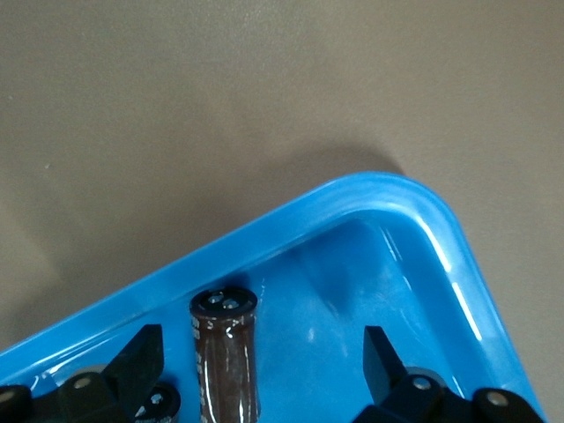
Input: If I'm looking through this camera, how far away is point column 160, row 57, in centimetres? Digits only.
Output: 14.4
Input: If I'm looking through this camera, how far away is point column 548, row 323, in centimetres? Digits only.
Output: 16.4
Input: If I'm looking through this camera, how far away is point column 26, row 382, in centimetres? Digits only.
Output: 18.1
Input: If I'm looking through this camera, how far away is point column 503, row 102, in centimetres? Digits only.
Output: 14.1
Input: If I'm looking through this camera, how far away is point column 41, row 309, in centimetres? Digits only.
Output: 17.6
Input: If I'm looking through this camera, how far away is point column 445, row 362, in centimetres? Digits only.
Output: 16.9
